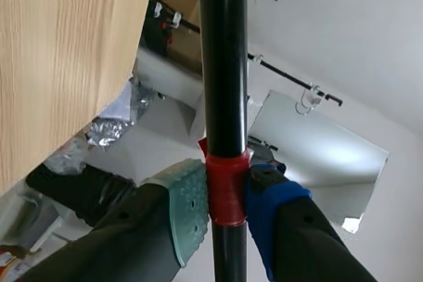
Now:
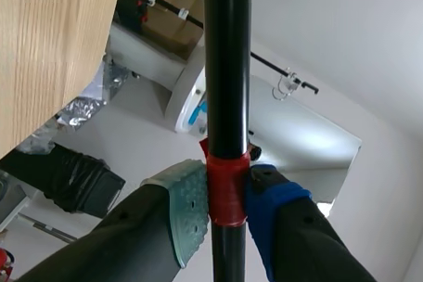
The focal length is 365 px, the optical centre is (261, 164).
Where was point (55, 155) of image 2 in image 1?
[85, 174]
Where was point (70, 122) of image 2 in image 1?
[100, 143]
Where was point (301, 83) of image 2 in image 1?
[324, 96]
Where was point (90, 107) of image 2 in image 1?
[118, 127]
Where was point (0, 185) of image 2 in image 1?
[35, 205]
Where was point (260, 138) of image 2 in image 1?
[284, 155]
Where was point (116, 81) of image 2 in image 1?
[143, 101]
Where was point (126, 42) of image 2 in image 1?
[152, 64]
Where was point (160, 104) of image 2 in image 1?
[185, 123]
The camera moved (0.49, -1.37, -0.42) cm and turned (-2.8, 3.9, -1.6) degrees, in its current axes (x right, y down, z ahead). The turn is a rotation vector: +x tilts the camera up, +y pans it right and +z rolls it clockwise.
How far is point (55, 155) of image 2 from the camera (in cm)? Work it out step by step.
Same point in image 1: (85, 174)
Lens distortion: small
Corrected for the turn = (85, 174) rotated by (2.8, -3.9, 1.6) degrees = (53, 151)
Shift in y = 151 − 155 = -4 px, too small to triangulate
Depth by eye ≈ 183.3 cm
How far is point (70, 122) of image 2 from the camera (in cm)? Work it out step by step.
Same point in image 1: (100, 143)
Lens distortion: small
Corrected for the turn = (100, 143) rotated by (2.8, -3.9, 1.6) degrees = (69, 119)
Shift in y = 119 − 122 = -3 px, too small to triangulate
Depth by eye ≈ 173.6 cm
